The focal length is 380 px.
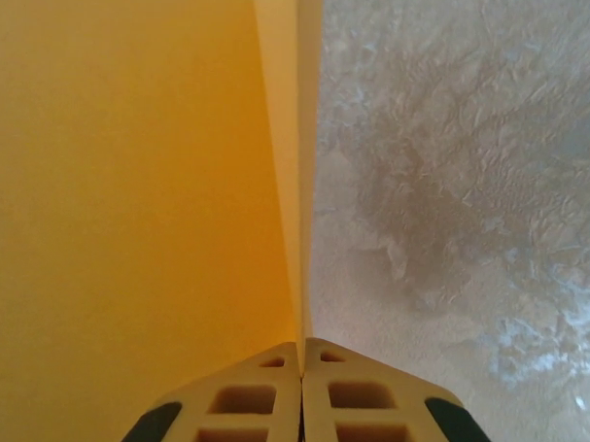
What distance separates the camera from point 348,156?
13.1 cm

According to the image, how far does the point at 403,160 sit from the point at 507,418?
8.8 cm

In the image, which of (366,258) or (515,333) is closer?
(515,333)

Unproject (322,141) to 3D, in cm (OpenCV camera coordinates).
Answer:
(1.0, -2.8, 13.5)

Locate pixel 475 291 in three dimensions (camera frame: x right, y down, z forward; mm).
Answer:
(56, 22, 116)

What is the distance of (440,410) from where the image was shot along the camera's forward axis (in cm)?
6.0

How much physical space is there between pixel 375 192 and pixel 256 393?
3.09 inches

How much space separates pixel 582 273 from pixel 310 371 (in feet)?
0.262

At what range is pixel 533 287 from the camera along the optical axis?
0.351 feet

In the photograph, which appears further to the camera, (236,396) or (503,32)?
(503,32)

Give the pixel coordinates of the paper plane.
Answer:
(137, 182)

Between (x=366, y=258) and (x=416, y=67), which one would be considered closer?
(x=416, y=67)

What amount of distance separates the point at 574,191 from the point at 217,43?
0.111 m

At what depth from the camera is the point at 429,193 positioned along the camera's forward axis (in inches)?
4.66

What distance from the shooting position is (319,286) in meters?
0.149

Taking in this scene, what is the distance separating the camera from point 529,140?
101mm

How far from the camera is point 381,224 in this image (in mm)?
130

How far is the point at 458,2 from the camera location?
103 mm
